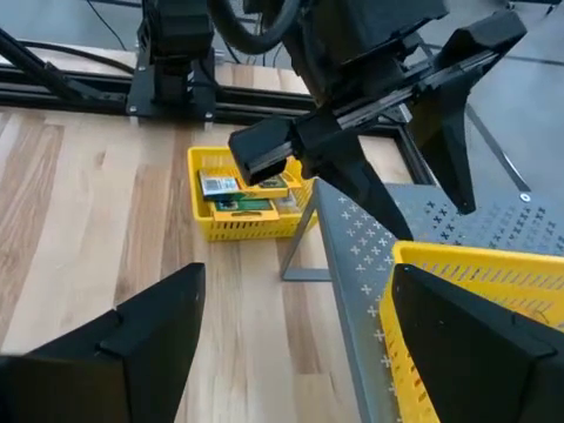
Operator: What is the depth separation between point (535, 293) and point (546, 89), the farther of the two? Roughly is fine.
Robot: About 105 inches.
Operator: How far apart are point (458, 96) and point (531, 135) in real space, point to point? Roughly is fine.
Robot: About 106 inches.
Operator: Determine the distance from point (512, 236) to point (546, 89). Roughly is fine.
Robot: About 129 inches.
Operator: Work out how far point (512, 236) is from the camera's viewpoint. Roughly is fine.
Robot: About 13 inches.
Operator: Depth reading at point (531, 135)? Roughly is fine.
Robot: About 96 inches.
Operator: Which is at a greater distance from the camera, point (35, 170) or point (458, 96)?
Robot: Point (35, 170).
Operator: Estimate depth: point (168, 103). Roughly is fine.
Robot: About 22 inches.
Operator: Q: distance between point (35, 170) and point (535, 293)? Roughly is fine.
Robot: About 20 inches.
